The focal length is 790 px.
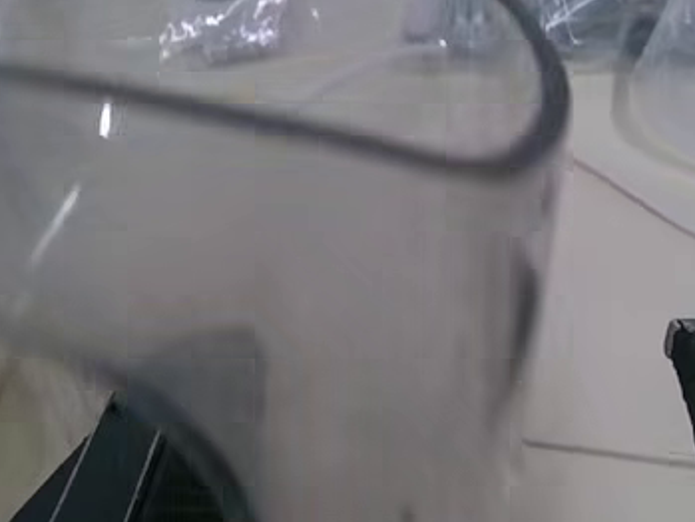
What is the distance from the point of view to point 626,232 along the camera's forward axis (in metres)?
0.31

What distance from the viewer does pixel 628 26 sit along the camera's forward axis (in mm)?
399

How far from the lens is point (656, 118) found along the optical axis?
36.2 cm

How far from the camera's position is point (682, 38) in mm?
357

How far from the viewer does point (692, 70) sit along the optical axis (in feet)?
1.19

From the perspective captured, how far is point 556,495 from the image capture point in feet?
0.69

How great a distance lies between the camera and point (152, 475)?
0.07 meters
